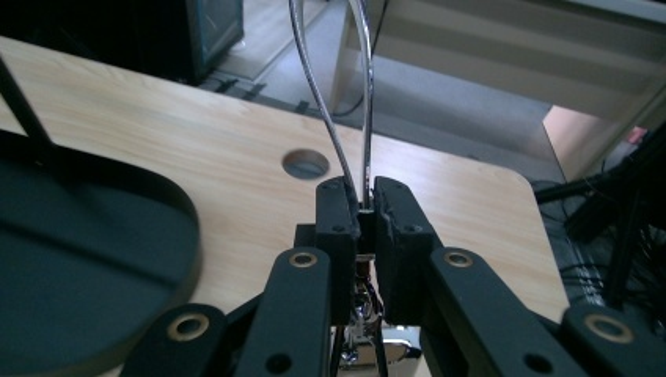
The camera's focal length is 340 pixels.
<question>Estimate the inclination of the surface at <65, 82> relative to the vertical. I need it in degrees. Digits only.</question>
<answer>90</answer>
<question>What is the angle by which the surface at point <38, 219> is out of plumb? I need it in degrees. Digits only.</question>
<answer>88</answer>
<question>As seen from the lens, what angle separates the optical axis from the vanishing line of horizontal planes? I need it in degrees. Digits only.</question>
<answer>43</answer>
